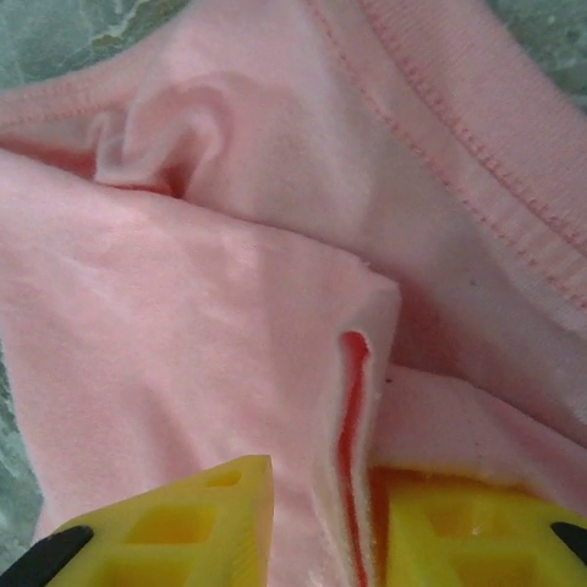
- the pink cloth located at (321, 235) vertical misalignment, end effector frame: 4.0 cm up
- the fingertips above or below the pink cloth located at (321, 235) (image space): below
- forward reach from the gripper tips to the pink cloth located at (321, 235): 2.6 cm
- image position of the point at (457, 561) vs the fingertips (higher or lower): lower
